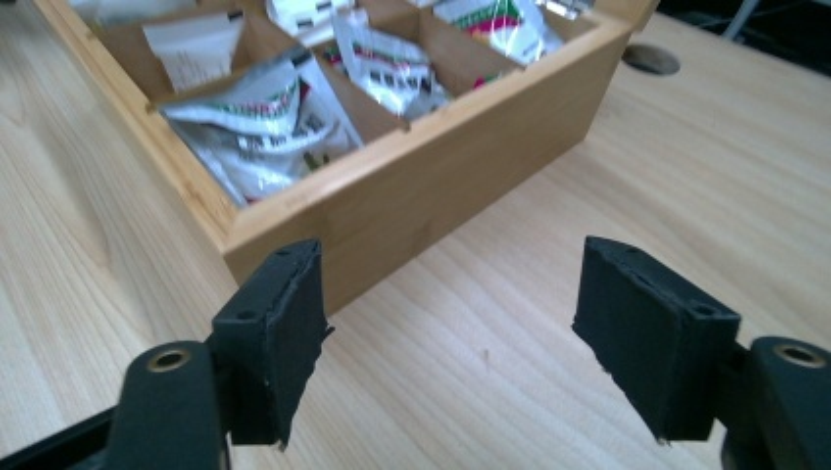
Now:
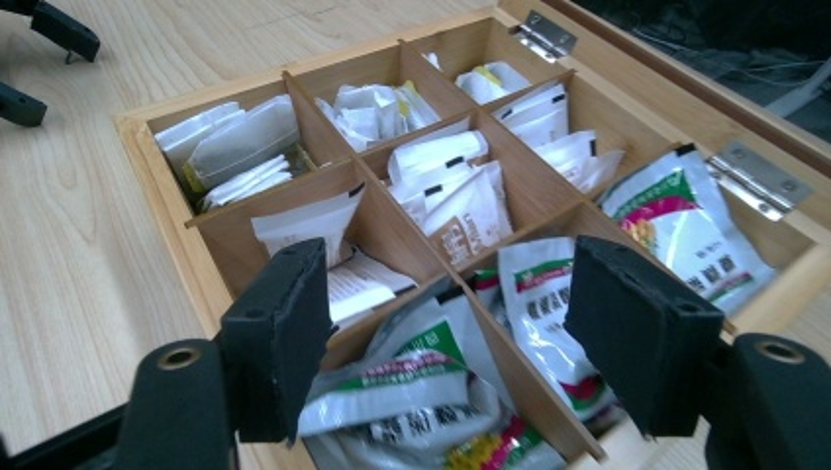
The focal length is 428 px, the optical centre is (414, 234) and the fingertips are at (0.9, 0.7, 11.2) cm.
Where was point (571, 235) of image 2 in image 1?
[418, 45]
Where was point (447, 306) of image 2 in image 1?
[302, 69]
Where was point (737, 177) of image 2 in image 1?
out of view
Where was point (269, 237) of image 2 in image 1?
[163, 51]
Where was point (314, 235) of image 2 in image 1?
[204, 54]
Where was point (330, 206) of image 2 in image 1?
[214, 27]
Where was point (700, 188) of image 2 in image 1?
[525, 9]
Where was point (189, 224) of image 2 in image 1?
[90, 36]
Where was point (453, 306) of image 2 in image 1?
[307, 70]
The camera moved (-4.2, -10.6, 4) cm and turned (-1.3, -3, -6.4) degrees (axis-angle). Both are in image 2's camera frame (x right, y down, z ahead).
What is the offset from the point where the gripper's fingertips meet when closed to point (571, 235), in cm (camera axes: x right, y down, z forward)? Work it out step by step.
Match in image 1: (418, 45)
Lens distortion: small
Corrected for the turn = (418, 45) rotated by (1.3, 3, 6.4) degrees = (462, 36)
Shift in y = 36 - 235 = -199 px
Pixels from centre = 36 - 234 = -198 px
Depth = (focal length × move down - pixels from centre × move ahead) / shift = (428 × (-10.6) - (-198) × 4) / (-199) = (-4536.8 - (-792)) / (-199) = -3744.8 / (-199) = 18.8 cm
Right of the camera = (x - centre x) × depth / focal length = (571 - 414) × 18.8 / 428 = 6.9 cm
Down from the camera = (y - centre y) × depth / focal length = (235 - 234) × 18.8 / 428 = 0.0 cm
Offset = (right, down, depth) - fingertips = (6.9, 0.0, 18.8) - (0.9, 0.7, 11.2) = (6.0, -0.7, 7.6) cm
If I closed now, would that point be between the fingertips? no
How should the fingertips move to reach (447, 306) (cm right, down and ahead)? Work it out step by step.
Match in image 1: (302, 69)
Lens distortion: small
Corrected for the turn = (302, 69) rotated by (1.3, 3, 6.4) degrees = (344, 49)
Shift in y = 49 - 306 = -257 px
Pixels from centre = 49 - 234 = -185 px
Depth = (focal length × move down - pixels from centre × move ahead) / shift = (428 × (-10.6) - (-185) × 4) / (-257) = (-4536.8 - (-740)) / (-257) = -3796.8 / (-257) = 14.8 cm
Right of the camera = (x - centre x) × depth / focal length = (447 - 414) × 14.8 / 428 = 1.1 cm
Down from the camera = (y - centre y) × depth / focal length = (306 - 234) × 14.8 / 428 = 2.5 cm
Offset = (right, down, depth) - fingertips = (1.1, 2.5, 14.8) - (0.9, 0.7, 11.2) = (0.2, 1.8, 3.6) cm
If I closed now, would that point be between the fingertips? no
